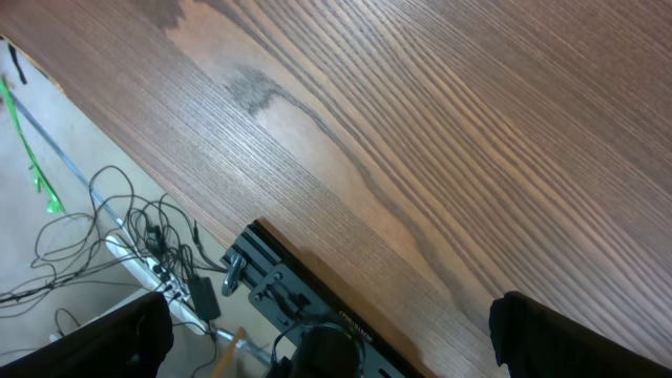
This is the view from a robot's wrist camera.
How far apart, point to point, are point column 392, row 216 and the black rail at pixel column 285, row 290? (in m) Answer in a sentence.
From point column 392, row 216 to the black rail at pixel column 285, row 290 it is 0.133 metres.

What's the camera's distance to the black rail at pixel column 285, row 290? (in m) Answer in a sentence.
The image puts the black rail at pixel column 285, row 290 at a depth of 0.347 metres.

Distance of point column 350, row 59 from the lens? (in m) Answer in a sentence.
The camera sees point column 350, row 59 at a depth of 0.292 metres.

